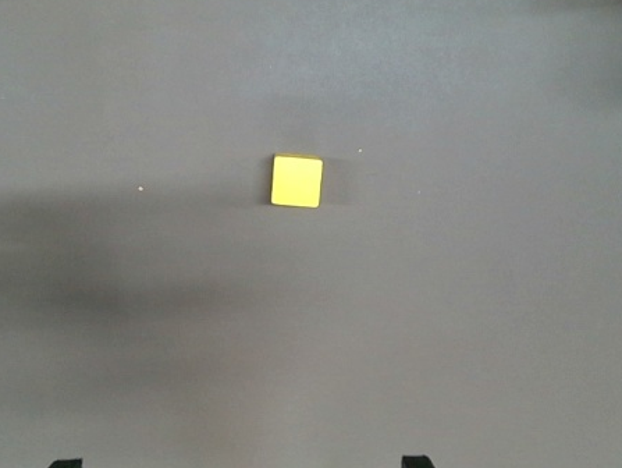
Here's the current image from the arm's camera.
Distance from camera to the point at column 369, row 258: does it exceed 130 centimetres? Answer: No
